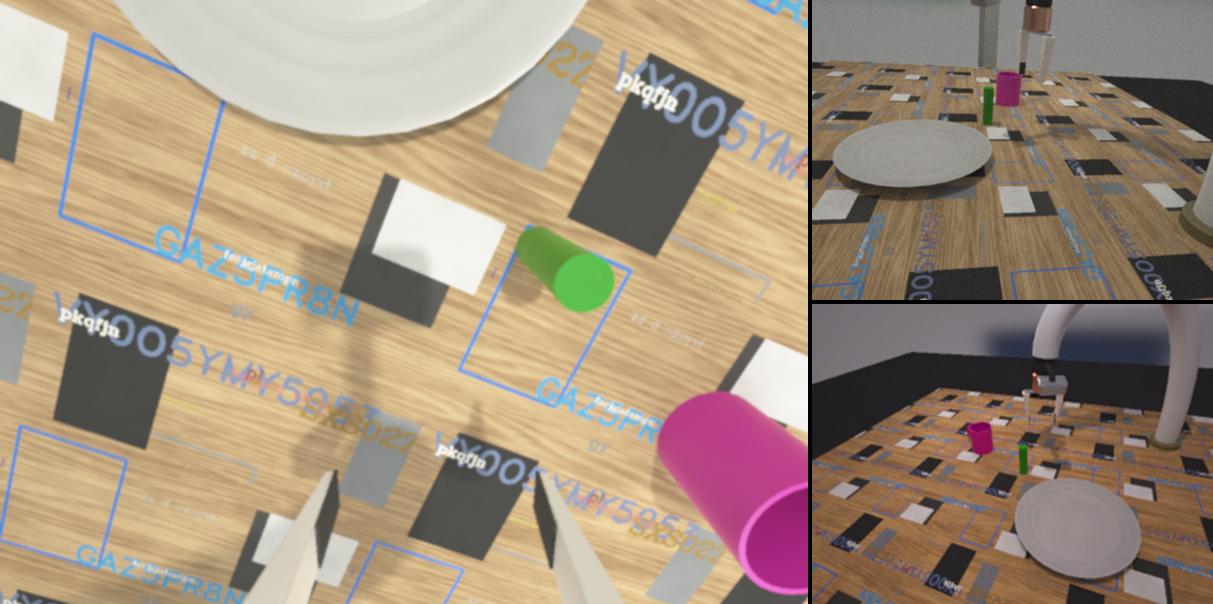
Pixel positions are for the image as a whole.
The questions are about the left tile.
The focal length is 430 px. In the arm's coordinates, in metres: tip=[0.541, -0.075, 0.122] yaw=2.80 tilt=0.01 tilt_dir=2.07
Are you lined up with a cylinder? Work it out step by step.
Cylinder: at (567, 270)
Where the gripper would land: (437, 357)
Offset right in the image ≈ 0.050 m
Offset up in the image ≈ 0.076 m
Image right, in the arm's axes = (cos(yaw), sin(yaw)) = (cos(2.80), sin(2.80)) = (-0.942, 0.335)
Image up, in the arm's axes = (-sin(yaw), cos(yaw)) = (-0.335, -0.942)
Move = offset right × image right + offset up × image up = 0.050 × (-0.942, 0.335) + 0.076 × (-0.335, -0.942) = (-0.073, -0.055) m
Target = tip + move = (0.541, -0.075) + (-0.073, -0.055) = (0.468, -0.130) m
Distance to move = √((-0.073)² + (-0.055)²) = 0.091 m
Lined up (within 0.02 m)? 0.091 ≥ 0.02, so no
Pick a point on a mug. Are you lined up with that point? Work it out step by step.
Mug: at (755, 472)
Where the gripper would land: (437, 357)
Offset right in the image ≈ 0.162 m
Offset up in the image ≈ -0.032 m
Image right, in the arm's axes = (cos(yaw), sin(yaw)) = (cos(2.80), sin(2.80)) = (-0.942, 0.335)
Image up, in the arm's axes = (-sin(yaw), cos(yaw)) = (-0.335, -0.942)
Move = offset right × image right + offset up × image up = 0.162 × (-0.942, 0.335) + (-0.032) × (-0.335, -0.942) = (-0.142, 0.084) m
Target = tip + move = (0.541, -0.075) + (-0.142, 0.084) = (0.399, 0.009) m
Distance to move = √((-0.142)² + 0.084²) = 0.165 m
Lined up (within 0.02 m)? 0.165 ≥ 0.02, so no
